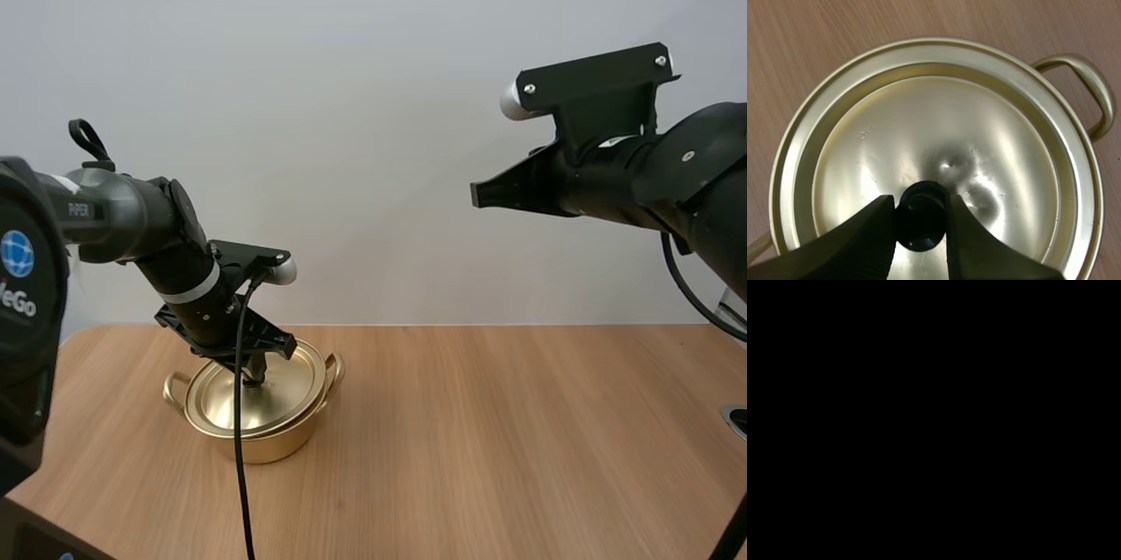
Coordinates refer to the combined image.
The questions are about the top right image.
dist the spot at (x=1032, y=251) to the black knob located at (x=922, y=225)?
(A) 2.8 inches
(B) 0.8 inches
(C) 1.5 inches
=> (A)
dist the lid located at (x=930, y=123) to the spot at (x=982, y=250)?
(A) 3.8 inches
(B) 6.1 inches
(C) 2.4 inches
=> (A)
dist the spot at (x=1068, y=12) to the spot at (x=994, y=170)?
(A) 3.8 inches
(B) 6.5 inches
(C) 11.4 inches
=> (B)
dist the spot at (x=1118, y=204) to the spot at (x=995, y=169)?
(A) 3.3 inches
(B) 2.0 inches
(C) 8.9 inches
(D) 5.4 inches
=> (D)
